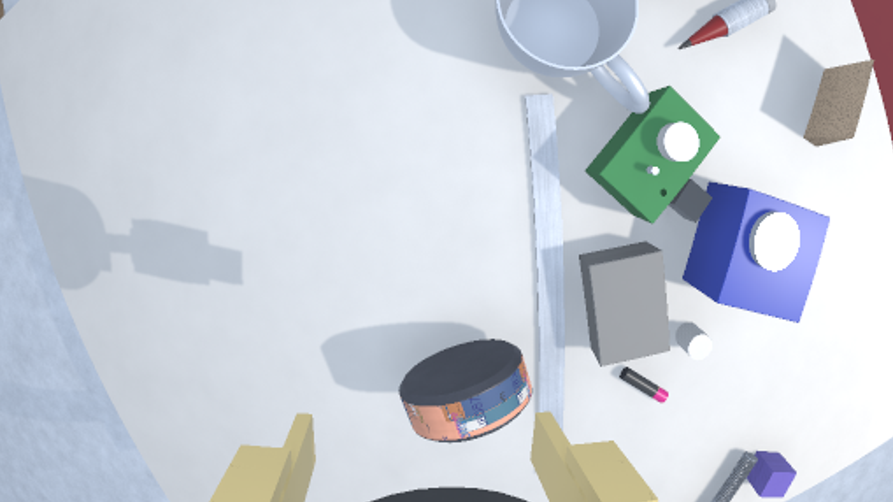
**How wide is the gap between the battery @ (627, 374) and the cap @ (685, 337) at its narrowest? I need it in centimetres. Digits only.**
3

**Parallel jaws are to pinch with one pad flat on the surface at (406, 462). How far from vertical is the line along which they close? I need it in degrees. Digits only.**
0

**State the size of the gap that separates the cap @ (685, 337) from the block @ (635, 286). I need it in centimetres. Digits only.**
2

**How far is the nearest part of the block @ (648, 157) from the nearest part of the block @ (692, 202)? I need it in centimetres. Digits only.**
1

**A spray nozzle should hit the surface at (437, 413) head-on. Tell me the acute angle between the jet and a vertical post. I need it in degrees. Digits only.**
20

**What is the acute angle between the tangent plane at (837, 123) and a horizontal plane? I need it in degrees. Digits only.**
90

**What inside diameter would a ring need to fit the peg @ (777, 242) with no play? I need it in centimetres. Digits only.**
4

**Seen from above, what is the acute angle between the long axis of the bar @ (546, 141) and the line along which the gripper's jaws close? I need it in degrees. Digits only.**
84

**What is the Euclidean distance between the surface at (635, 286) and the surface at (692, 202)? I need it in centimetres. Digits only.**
7

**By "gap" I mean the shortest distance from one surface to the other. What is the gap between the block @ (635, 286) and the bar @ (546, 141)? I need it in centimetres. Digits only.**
1

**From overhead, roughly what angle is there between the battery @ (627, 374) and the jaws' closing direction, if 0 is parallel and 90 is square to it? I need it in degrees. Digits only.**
30

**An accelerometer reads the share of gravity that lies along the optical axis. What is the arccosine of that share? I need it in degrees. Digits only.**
12

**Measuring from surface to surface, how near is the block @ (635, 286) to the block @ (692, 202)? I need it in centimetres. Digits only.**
3

